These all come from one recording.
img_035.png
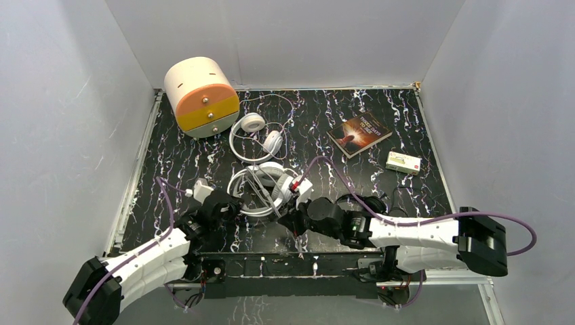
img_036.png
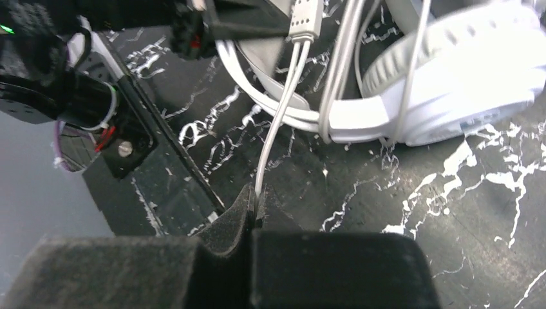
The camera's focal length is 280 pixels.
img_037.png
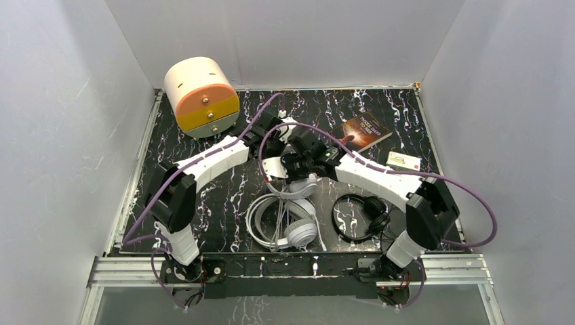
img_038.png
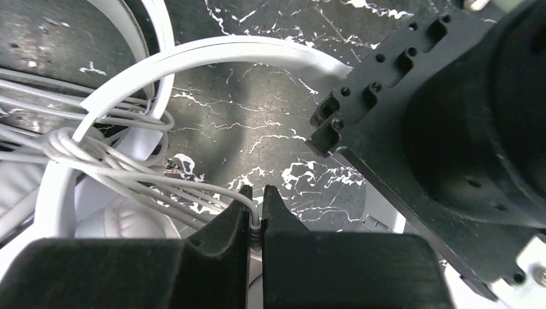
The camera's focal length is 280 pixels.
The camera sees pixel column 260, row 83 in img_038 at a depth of 25.8 centimetres.
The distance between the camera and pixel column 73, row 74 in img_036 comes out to 29.5 centimetres.
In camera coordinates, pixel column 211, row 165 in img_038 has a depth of 26.0 centimetres.
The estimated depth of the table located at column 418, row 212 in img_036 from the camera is 21.8 centimetres.
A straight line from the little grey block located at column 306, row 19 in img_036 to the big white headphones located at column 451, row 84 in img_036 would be 9.6 centimetres long.
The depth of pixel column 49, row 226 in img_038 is 11.8 centimetres.
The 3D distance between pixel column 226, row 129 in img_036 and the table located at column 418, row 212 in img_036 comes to 19.6 centimetres.
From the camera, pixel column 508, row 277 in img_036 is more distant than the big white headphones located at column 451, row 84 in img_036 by 4.1 centimetres.
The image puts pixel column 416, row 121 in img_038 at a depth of 9.2 centimetres.
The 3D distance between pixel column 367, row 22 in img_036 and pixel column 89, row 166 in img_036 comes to 37.1 centimetres.
